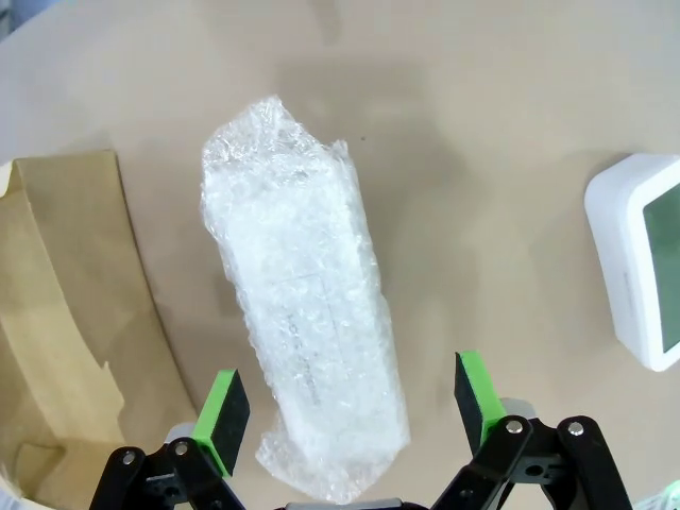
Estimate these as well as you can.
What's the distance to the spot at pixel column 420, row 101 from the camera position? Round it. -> 20 centimetres
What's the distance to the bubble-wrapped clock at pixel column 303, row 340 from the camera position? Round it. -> 15 centimetres
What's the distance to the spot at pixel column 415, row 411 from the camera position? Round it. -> 25 centimetres
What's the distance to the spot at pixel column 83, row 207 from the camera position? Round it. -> 17 centimetres
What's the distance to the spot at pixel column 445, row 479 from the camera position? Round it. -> 27 centimetres
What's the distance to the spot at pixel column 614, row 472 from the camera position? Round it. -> 7 centimetres
